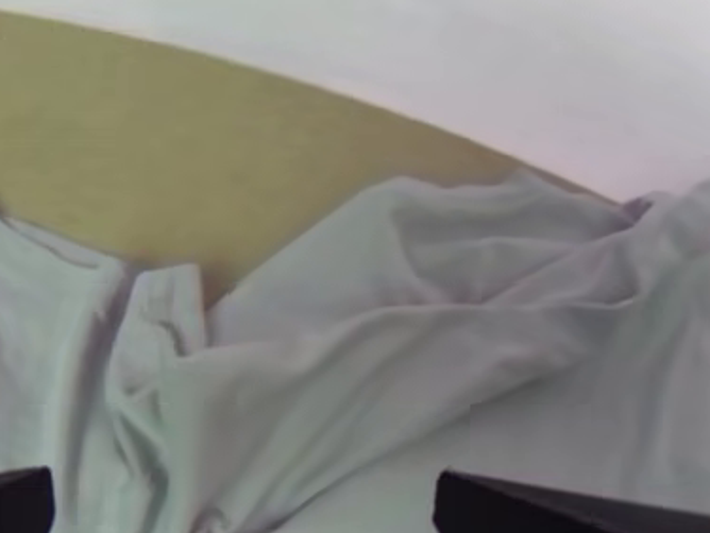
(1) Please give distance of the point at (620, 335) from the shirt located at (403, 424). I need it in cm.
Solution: 14.8
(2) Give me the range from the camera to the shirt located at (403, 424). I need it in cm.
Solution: 25.7
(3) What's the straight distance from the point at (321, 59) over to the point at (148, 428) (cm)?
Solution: 25.5
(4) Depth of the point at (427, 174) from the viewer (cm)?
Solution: 37.3
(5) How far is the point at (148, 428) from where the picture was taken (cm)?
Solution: 21.8
